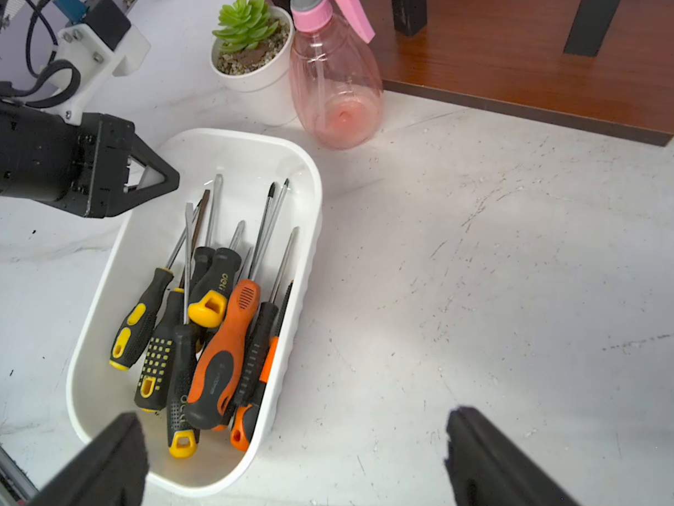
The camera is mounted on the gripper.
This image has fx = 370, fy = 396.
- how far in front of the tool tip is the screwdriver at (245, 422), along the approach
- about 4.3 inches
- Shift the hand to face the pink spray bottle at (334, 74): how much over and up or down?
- right by 1.3 inches; up by 1.9 inches
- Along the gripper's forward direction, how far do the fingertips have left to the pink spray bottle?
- about 11.2 inches
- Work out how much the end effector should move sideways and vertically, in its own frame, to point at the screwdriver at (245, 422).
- left by 1.4 inches; down by 5.7 inches
